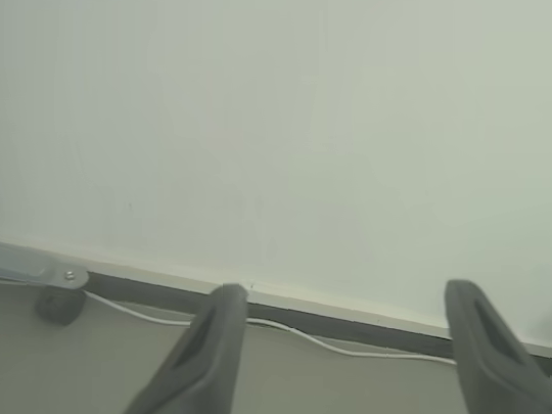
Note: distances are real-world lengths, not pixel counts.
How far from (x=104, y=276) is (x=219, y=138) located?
11.44 inches

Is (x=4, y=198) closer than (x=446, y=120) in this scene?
No

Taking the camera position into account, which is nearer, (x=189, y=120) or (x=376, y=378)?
(x=189, y=120)

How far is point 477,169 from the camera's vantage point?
63.6 centimetres

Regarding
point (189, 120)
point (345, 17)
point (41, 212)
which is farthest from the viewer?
point (41, 212)

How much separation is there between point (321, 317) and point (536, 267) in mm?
346

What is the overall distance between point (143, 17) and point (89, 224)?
0.994 ft

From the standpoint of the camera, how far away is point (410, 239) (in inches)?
27.87

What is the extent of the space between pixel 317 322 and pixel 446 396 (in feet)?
0.78

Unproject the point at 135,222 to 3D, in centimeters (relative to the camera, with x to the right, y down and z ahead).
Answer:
(-19.2, 2.3, 73.8)

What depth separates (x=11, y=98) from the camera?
0.66 metres

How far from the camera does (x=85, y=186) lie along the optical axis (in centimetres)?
71.4

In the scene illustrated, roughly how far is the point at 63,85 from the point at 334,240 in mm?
390

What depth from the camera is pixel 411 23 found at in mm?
557

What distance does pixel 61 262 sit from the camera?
2.490ft

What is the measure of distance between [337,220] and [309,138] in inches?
5.03

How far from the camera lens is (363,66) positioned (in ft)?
1.93

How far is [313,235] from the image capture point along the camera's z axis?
72.2 centimetres

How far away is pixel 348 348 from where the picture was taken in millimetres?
793

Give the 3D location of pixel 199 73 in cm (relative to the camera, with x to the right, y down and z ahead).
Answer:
(-8.4, -15.4, 61.6)

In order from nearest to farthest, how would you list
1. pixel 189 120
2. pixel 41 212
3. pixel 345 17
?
pixel 345 17, pixel 189 120, pixel 41 212

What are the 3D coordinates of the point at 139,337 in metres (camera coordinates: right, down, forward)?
(-0.196, 0.191, 0.748)
